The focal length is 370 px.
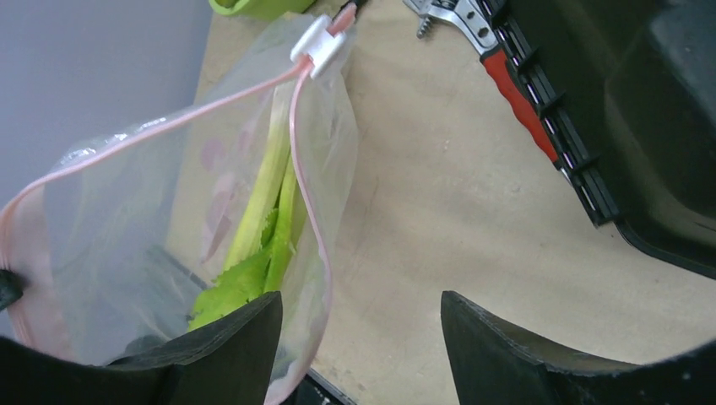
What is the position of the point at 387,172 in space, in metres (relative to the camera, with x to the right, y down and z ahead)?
(0.023, -0.033, 0.352)

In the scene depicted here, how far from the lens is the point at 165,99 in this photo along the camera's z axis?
1.896 feet

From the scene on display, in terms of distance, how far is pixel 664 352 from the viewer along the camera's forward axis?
22.1 centimetres

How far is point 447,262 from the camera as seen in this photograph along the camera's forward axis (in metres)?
0.31

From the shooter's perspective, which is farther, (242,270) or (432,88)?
(432,88)

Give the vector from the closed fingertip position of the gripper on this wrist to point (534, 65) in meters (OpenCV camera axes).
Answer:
(0.083, -0.103, 0.025)

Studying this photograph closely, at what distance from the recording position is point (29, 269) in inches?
5.34

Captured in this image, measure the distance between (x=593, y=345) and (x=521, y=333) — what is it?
200mm

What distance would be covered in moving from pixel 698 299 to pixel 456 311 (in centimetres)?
19.4

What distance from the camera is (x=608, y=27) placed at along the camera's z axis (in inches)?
3.65

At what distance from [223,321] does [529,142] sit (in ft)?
0.83

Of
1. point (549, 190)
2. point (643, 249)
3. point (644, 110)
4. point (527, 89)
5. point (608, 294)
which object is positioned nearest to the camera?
point (644, 110)

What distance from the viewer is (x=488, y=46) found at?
28.9 centimetres

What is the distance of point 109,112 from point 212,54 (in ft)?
0.56

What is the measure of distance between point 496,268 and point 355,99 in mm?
219

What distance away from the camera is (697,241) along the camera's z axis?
0.12 meters

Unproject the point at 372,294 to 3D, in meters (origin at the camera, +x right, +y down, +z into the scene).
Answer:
(0.008, 0.084, 0.354)

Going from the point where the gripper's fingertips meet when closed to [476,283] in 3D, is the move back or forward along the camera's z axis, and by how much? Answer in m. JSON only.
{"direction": "forward", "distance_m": 0.148}

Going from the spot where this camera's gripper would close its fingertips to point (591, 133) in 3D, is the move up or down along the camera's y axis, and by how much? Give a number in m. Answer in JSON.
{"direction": "up", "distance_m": 0.066}

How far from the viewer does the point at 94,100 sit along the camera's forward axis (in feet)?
1.68

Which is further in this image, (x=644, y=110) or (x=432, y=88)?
(x=432, y=88)

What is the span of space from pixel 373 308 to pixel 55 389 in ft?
1.07

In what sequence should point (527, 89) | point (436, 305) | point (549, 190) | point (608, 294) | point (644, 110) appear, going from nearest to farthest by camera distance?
point (644, 110)
point (527, 89)
point (608, 294)
point (549, 190)
point (436, 305)

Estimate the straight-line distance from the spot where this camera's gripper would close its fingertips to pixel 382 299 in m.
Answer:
0.21

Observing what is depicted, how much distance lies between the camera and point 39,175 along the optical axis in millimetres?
490

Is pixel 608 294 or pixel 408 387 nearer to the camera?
pixel 608 294

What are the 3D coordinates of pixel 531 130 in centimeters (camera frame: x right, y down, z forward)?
(12.2, -5.6, 26.7)
